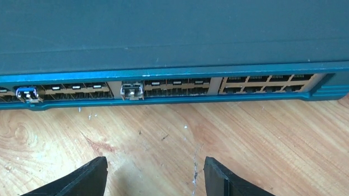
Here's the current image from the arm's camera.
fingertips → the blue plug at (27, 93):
0.09 m.
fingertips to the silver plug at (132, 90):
0.05 m.
